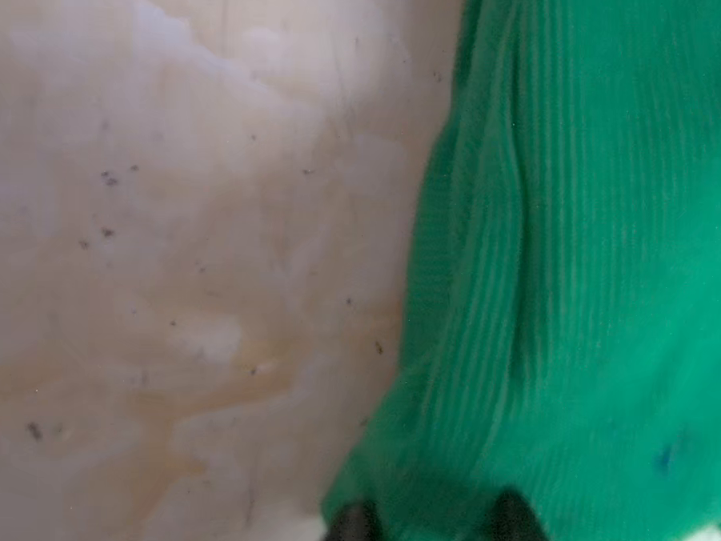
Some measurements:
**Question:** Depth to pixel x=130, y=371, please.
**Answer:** About 10.6 cm

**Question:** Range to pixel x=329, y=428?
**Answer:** About 11.7 cm

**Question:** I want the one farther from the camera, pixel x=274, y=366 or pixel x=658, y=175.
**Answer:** Pixel x=274, y=366

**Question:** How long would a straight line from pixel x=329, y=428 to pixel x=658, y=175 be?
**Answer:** About 7.9 cm

